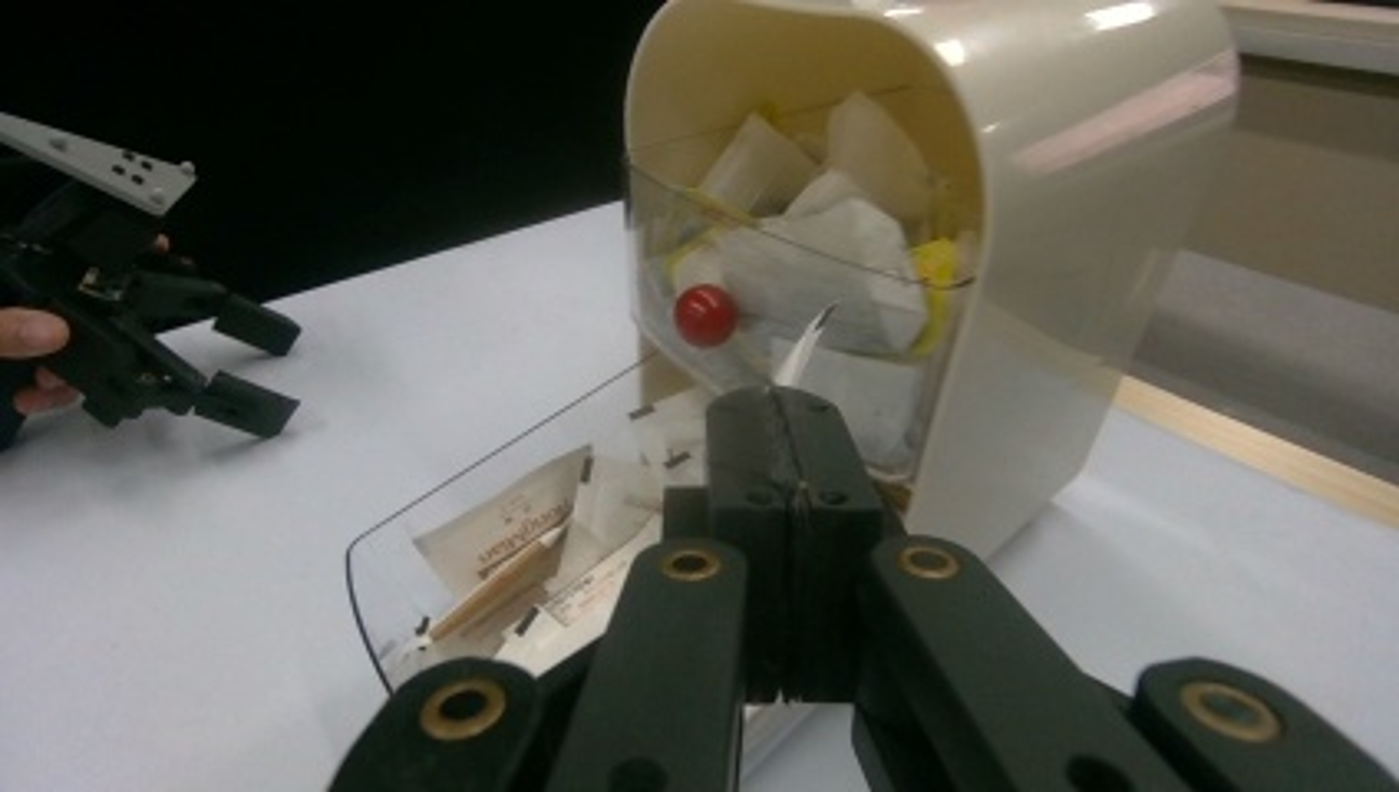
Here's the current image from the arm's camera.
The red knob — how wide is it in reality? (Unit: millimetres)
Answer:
17 mm.
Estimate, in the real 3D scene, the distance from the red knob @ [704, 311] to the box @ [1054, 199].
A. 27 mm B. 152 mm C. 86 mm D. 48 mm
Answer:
C
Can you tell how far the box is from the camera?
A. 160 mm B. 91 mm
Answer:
A
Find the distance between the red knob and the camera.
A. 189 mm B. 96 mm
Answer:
A
